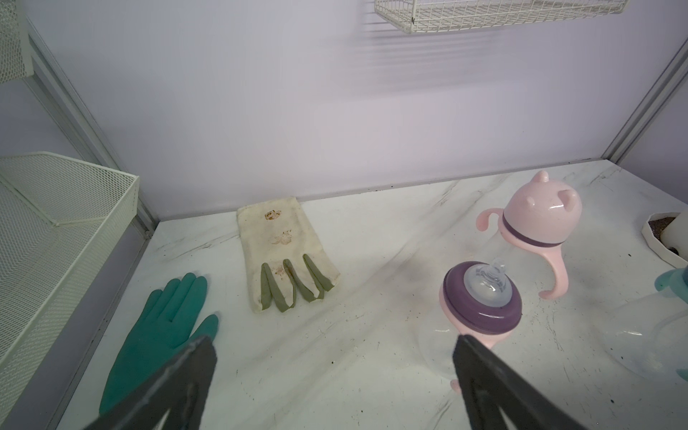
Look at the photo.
Q1. Report the point-to-point distance between point (442,192) and the teal glove near (160,328).
A1. Roughly 56.8 cm in a straight line.

Q2. Check whether the distance from the camera to the teal glove near (160,328) is below 20 cm. (Y/N)
A2. N

Q3. I'm checking: point (142,136) further than 24 cm from the camera? (Y/N)
A3. Y

Q4. How much distance separates the camera from point (367,238)?
A4. Roughly 46.9 cm from the viewpoint.

